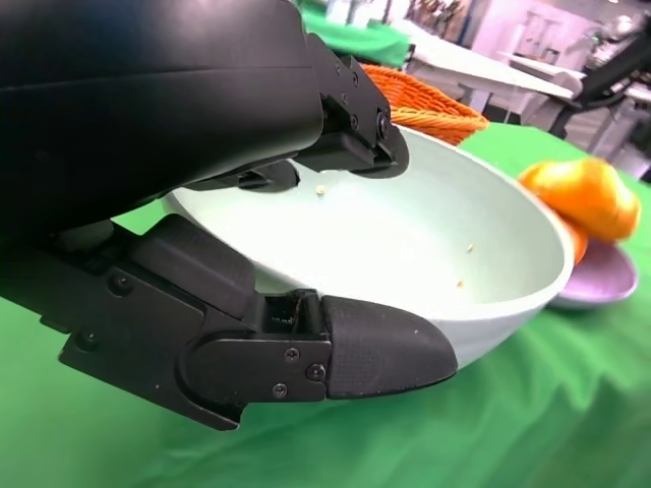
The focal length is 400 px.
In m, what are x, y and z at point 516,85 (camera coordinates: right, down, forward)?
(0.546, -0.472, 1.169)

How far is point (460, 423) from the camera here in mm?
207

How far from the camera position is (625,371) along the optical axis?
0.268m

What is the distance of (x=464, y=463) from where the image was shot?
19.9 centimetres

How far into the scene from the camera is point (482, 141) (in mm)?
651

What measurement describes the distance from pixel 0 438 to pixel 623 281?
1.375 feet

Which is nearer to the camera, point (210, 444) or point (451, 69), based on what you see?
point (210, 444)

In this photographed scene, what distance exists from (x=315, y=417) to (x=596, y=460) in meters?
0.221

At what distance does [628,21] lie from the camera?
1873 millimetres

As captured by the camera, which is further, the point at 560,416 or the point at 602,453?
the point at 602,453

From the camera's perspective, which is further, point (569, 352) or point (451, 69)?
point (451, 69)

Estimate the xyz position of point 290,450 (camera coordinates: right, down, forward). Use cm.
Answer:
(-1.9, 9.2, 17.6)

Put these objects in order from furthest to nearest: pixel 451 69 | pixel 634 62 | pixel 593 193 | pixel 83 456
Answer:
1. pixel 634 62
2. pixel 451 69
3. pixel 593 193
4. pixel 83 456

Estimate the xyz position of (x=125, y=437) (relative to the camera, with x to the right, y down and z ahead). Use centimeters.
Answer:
(-8.6, 8.1, 16.4)

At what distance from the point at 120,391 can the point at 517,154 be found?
644 millimetres

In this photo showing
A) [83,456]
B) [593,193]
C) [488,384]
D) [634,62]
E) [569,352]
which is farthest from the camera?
[634,62]

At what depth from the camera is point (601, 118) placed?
2.833 metres

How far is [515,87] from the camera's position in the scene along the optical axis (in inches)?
46.28

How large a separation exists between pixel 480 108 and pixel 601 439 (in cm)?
116.6

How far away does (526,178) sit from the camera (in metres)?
0.351

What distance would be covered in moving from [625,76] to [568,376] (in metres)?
1.908

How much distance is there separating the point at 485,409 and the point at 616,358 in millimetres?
131

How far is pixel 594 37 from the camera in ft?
6.835
